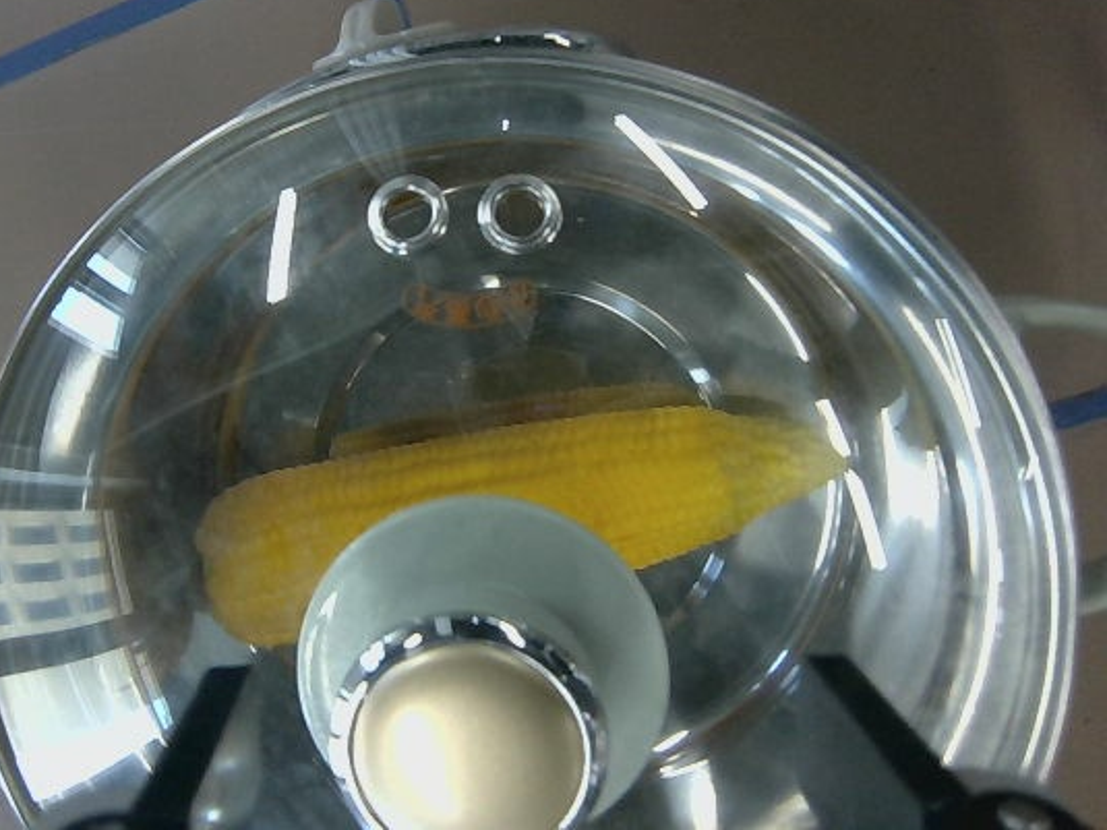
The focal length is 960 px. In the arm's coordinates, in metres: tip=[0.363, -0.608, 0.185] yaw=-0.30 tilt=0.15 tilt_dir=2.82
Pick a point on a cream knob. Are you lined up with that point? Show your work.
Cream knob: at (456, 748)
Going straight down, the gripper lands at: (522, 686)
Error right in the picture ~ -0.009 m
Error up in the picture ~ -0.005 m
Picture right, in the arm's axes = (cos(yaw), sin(yaw)) = (cos(-0.30), sin(-0.30)) = (0.955, -0.296)
Picture up, in the arm's axes = (-sin(yaw), cos(yaw)) = (0.296, 0.955)
Move = error right * picture right + error up * picture up = -0.009 * (0.955, -0.296) + (-0.005) * (0.296, 0.955) = (-0.010, -0.002) m
New position = tip + move = (0.363, -0.608) + (-0.010, -0.002) = (0.353, -0.610) m
Length of the move = sqrt((-0.010)**2 + (-0.002)**2) = 0.010 m
Lined up (within 0.02 m)? 0.010 < 0.02, so yes
